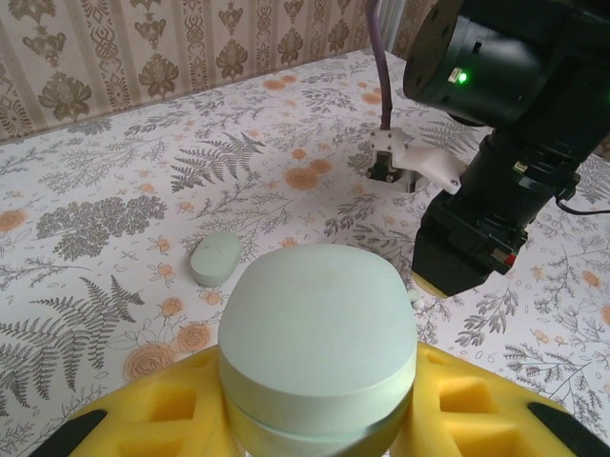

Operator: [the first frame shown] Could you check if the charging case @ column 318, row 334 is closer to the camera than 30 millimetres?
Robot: No
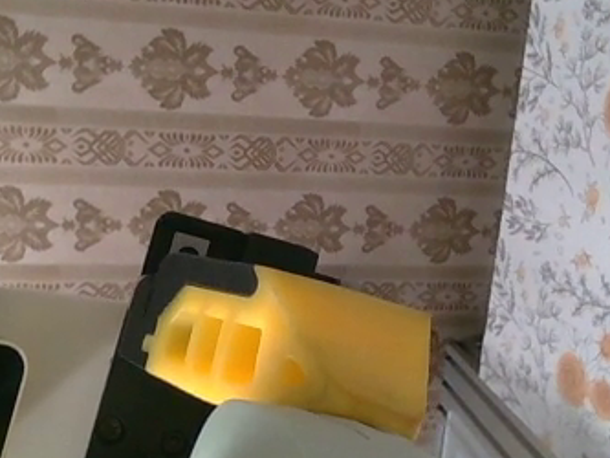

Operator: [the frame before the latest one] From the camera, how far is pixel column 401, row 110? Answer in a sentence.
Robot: The camera sees pixel column 401, row 110 at a depth of 670 millimetres.
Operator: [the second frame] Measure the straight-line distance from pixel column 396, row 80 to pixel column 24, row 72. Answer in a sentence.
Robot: Pixel column 24, row 72 lies at a distance from pixel column 396, row 80 of about 328 millimetres.
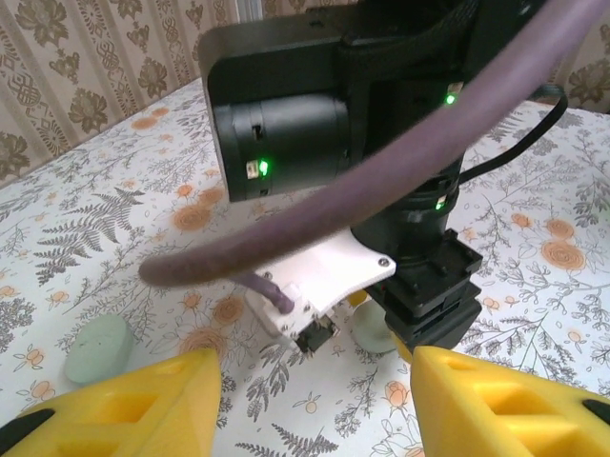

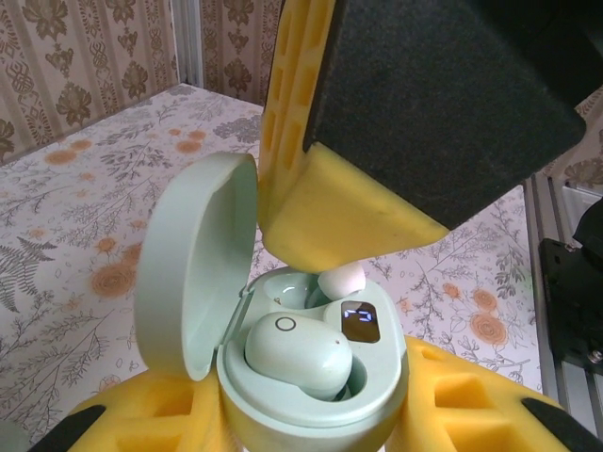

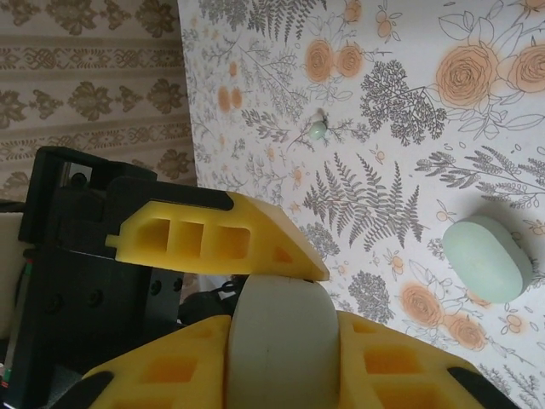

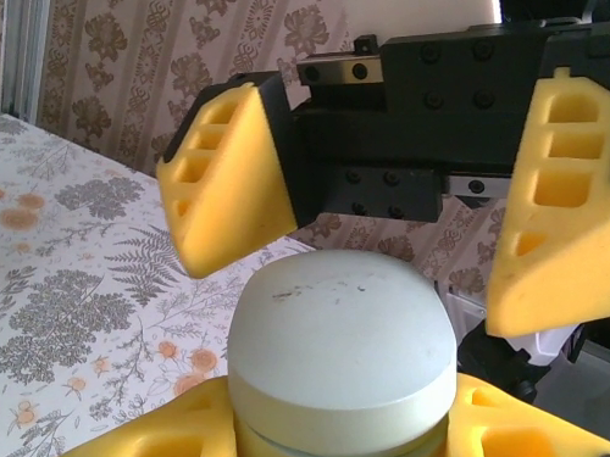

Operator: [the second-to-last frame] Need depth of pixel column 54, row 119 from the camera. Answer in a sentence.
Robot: Pixel column 54, row 119 sits 576 millimetres from the camera.
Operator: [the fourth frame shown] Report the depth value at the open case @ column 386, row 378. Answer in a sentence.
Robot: Relative to the camera, the open case @ column 386, row 378 sits at a depth of 71 millimetres.
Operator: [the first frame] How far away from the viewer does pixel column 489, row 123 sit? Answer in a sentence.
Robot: From the lens, pixel column 489, row 123 is about 214 millimetres away.
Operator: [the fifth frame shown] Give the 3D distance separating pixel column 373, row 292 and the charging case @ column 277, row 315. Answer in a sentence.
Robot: A string stretched from pixel column 373, row 292 to the charging case @ column 277, row 315 would measure 296 millimetres.
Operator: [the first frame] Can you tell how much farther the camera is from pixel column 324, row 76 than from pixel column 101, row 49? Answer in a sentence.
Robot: Seen from the camera, pixel column 324, row 76 lies further off than pixel column 101, row 49 by about 202 millimetres.
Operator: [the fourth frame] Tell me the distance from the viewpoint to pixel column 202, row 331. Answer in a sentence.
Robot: Pixel column 202, row 331 sits 78 millimetres from the camera.
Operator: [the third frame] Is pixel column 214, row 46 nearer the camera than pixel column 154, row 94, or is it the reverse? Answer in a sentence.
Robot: Pixel column 214, row 46 and pixel column 154, row 94 differ in depth, and the closer of them is pixel column 214, row 46.
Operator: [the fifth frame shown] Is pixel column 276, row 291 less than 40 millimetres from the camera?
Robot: No
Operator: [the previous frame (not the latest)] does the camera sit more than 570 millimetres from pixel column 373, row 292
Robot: No
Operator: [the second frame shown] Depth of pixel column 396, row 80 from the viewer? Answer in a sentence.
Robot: Pixel column 396, row 80 sits 672 millimetres from the camera.
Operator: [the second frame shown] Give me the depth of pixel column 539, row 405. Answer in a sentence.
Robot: As far as I can tell, pixel column 539, row 405 is 576 millimetres from the camera.
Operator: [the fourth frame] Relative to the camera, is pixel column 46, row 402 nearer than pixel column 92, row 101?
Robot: Yes
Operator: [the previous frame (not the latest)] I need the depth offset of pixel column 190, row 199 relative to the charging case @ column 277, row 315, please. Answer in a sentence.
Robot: The depth gap between the charging case @ column 277, row 315 and the farther pixel column 190, row 199 is 24 millimetres.
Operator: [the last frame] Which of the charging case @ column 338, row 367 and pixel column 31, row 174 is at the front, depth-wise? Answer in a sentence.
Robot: Between the charging case @ column 338, row 367 and pixel column 31, row 174, the one closer to the camera is the charging case @ column 338, row 367.
